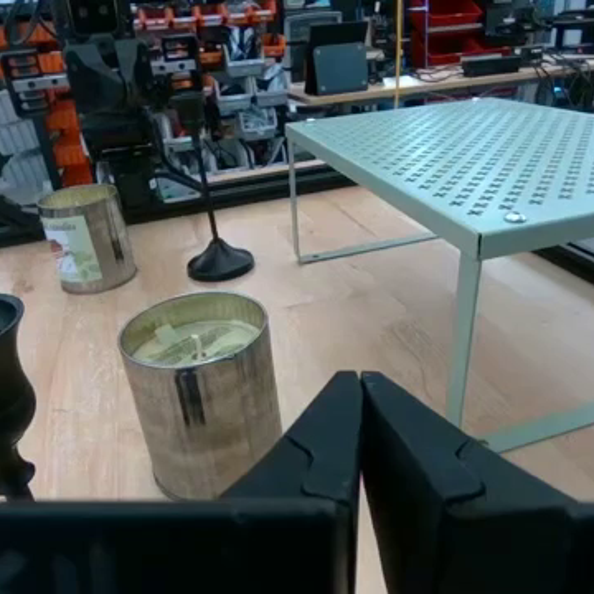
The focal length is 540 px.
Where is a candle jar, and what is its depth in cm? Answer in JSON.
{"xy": [195, 340], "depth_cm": 28.9}
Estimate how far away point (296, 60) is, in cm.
235.6
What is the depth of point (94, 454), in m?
0.316
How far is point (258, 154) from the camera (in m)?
2.388
